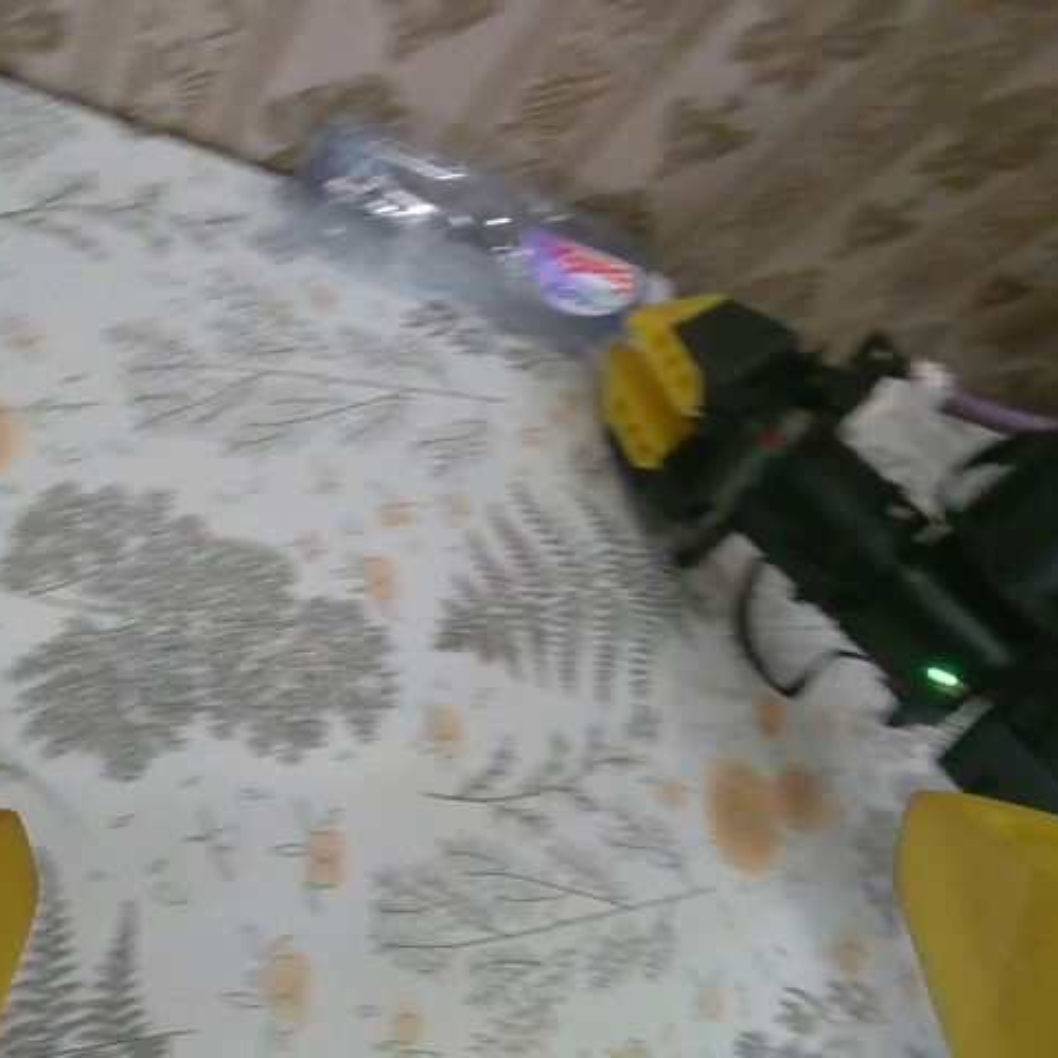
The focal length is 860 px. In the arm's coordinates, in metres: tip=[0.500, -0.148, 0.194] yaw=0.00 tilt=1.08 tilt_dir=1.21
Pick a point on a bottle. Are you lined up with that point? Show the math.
Bottle: at (437, 221)
Where the gripper would land if lowered straight down: (93, 942)
Gap right in the image: about 0.077 m
Gap up in the image: about 0.268 m
Image right, in the arm's axes = (cos(yaw), sin(yaw)) = (cos(0.00), sin(0.00)) = (1.000, 0.000)
Image up, in the arm's axes = (-sin(yaw), cos(yaw)) = (0.000, 1.000)
Move = gap right * image right + gap up * image up = 0.077 * (1.000, 0.000) + 0.268 * (0.000, 1.000) = (0.077, 0.268) m
Goal = tip + move = (0.500, -0.148) + (0.077, 0.268) = (0.577, 0.120) m
Distance to move = sqrt(0.077^2 + 0.268^2) = 0.279 m
Lined up (within 0.02 m)? 0.279 >= 0.02, so no
